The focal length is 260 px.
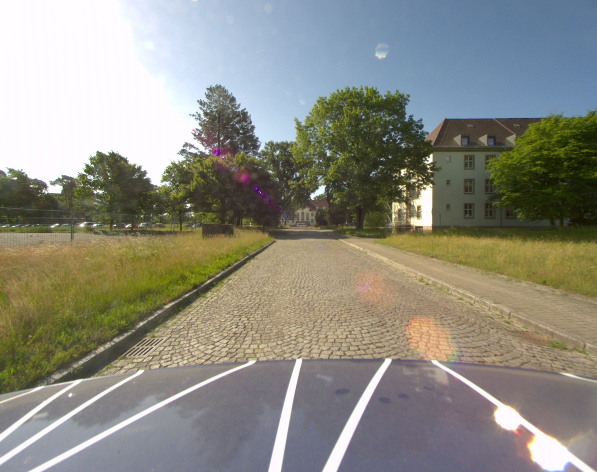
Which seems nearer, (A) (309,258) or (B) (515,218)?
(A) (309,258)

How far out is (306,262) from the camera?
11.0m

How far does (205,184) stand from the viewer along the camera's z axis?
103 feet

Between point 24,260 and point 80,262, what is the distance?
131 cm

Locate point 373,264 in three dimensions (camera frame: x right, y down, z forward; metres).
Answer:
(3.17, 1.18, 11.25)

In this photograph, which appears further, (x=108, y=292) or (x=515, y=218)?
(x=515, y=218)

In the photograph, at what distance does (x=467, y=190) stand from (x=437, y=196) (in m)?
10.8

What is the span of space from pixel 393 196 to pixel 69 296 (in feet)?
115

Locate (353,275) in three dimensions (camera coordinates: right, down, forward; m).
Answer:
(1.79, 1.28, 8.66)

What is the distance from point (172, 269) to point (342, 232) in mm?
29967

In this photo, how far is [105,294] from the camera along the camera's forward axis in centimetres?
497

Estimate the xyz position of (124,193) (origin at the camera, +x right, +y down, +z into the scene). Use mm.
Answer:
(-23922, -5788, 36072)

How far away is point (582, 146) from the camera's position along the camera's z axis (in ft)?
81.0

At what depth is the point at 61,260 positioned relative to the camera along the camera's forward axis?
6608mm

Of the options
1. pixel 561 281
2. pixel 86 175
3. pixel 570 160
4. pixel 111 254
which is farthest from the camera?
pixel 86 175

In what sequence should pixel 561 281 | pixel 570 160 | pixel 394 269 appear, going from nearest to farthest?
pixel 561 281 < pixel 394 269 < pixel 570 160

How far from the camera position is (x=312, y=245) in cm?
1848

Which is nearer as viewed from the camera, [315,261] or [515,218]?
[315,261]

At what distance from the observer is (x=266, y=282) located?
7.95 m

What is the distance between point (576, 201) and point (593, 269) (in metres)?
33.0

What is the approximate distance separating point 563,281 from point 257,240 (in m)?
15.2

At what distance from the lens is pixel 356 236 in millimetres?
29619

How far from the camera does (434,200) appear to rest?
123 ft
